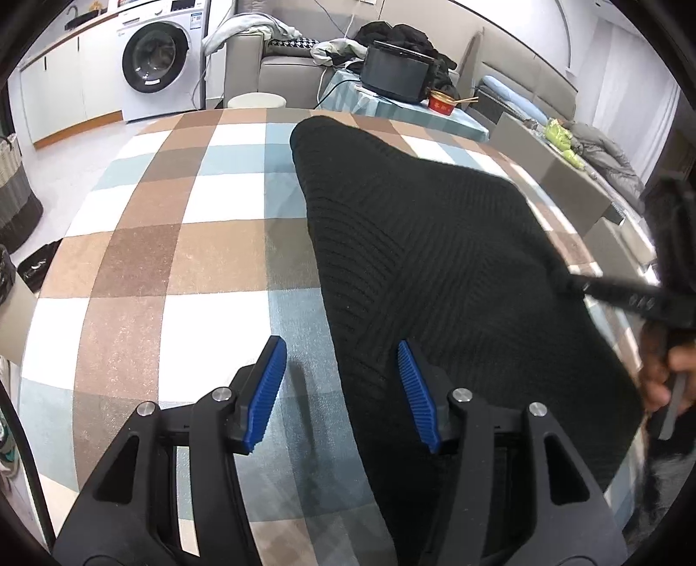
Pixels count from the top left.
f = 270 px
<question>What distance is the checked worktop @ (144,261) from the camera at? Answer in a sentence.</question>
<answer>I'd estimate 0.163 metres.</answer>
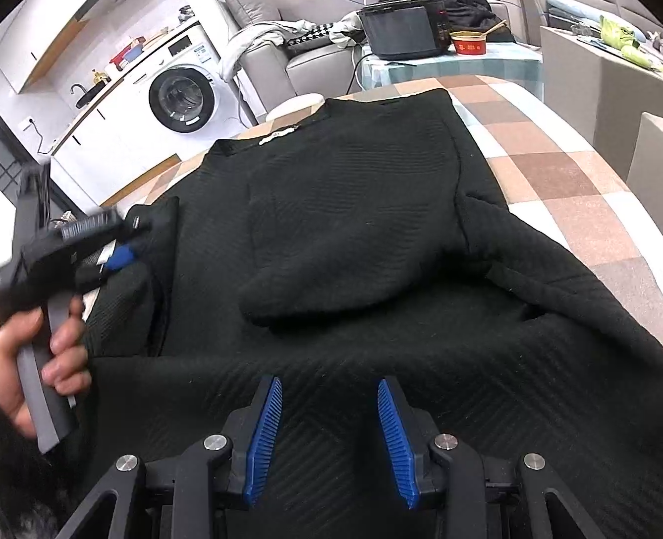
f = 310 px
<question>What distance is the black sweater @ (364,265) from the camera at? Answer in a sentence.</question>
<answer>I'd estimate 0.187 metres.</answer>
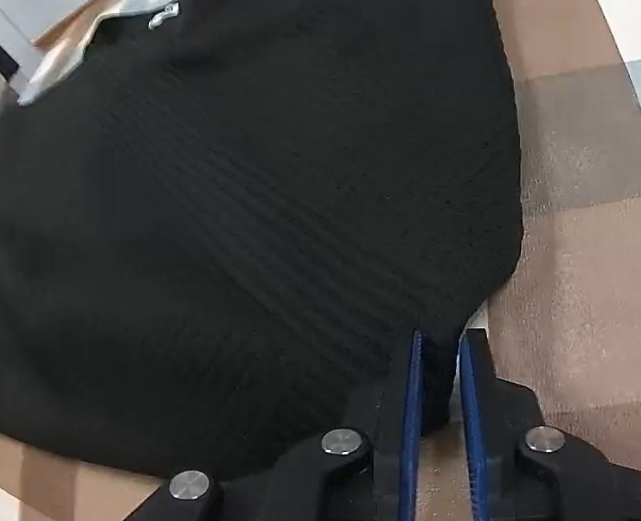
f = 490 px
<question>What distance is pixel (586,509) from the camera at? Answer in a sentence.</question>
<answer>I'd estimate 0.057 metres.</answer>
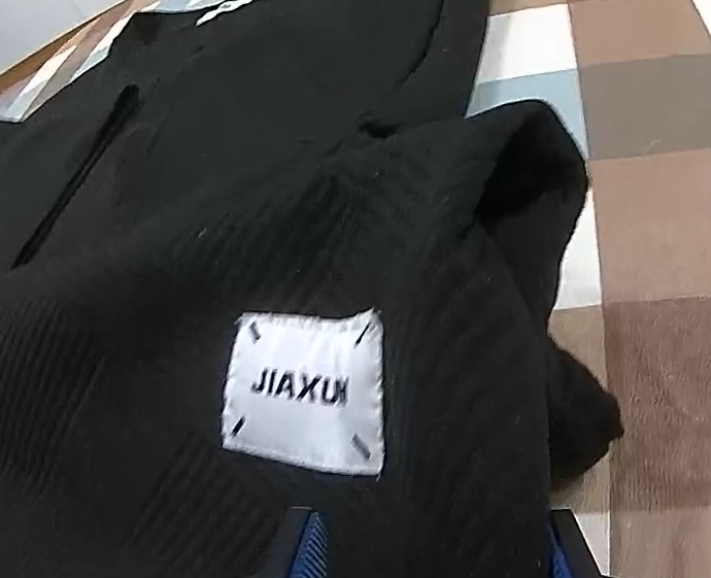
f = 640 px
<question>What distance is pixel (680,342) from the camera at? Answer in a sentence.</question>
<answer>I'd estimate 0.165 metres.</answer>
